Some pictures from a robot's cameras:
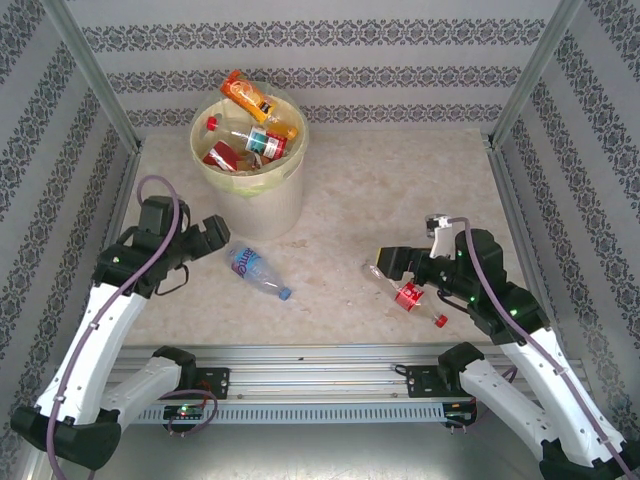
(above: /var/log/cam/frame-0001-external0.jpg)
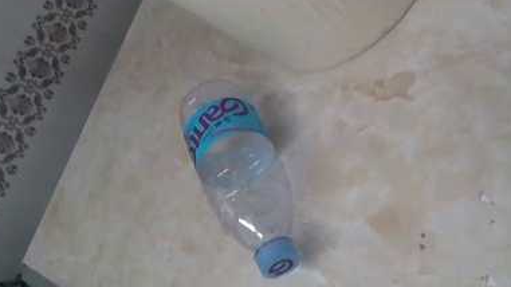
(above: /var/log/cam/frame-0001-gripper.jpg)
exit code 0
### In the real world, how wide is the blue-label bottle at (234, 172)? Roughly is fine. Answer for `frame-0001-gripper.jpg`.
It's about 7 centimetres across.

